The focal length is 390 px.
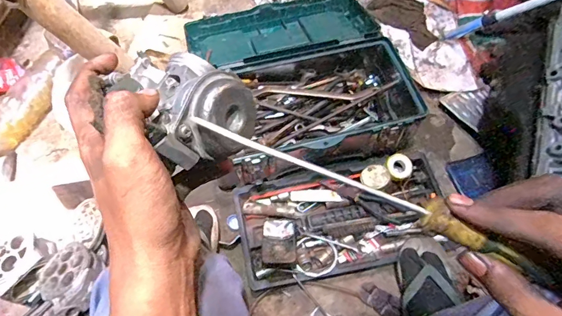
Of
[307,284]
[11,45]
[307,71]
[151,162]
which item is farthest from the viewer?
[11,45]

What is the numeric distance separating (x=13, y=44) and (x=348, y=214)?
0.97 meters

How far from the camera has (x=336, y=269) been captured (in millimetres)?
779

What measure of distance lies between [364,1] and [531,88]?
1.712 feet

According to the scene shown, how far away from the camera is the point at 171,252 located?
0.731ft

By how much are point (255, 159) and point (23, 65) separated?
27.56 inches

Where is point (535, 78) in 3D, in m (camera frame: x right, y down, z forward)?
(0.454, -0.143, 0.719)

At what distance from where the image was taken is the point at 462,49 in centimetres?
104.1

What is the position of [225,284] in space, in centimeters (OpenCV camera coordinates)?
(-4.3, 9.8, 30.3)

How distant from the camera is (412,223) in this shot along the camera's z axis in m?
0.81

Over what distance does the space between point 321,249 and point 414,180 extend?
256mm

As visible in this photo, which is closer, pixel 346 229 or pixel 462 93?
pixel 346 229

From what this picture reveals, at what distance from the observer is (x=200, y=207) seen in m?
0.81

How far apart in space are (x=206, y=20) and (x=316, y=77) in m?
0.33

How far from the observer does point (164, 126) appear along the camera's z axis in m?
0.23

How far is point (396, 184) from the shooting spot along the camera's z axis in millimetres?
857

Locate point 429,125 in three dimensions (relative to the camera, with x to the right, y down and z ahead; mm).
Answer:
(352, -79, 946)

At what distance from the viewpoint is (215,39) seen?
0.96 meters

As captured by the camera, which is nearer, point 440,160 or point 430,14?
point 440,160

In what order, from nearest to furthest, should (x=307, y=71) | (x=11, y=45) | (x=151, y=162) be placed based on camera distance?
(x=151, y=162) → (x=307, y=71) → (x=11, y=45)

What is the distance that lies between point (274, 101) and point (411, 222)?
388mm

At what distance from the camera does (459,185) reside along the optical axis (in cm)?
90.6

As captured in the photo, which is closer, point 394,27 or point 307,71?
point 307,71
